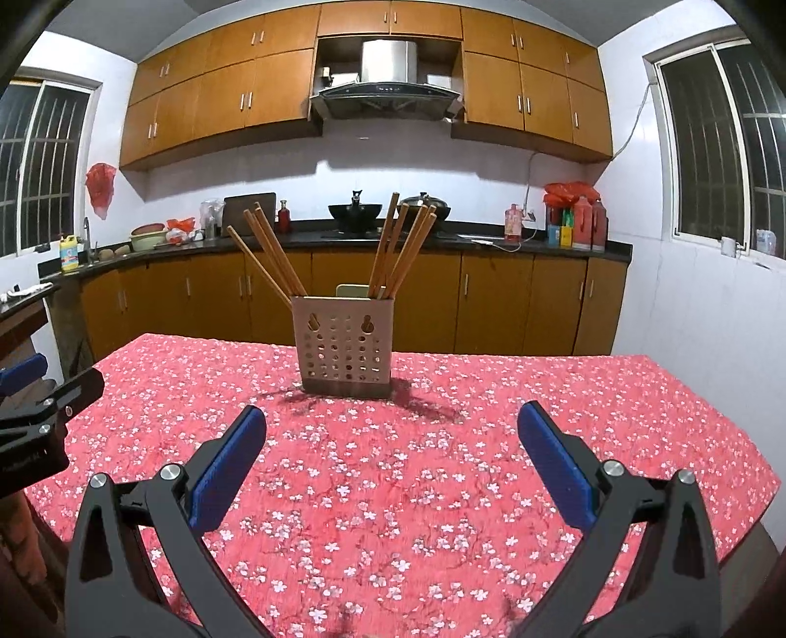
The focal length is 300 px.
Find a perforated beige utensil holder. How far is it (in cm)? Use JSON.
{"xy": [342, 335], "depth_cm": 38.1}
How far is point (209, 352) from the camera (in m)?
0.504
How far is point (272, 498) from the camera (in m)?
0.230
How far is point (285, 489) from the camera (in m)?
0.243
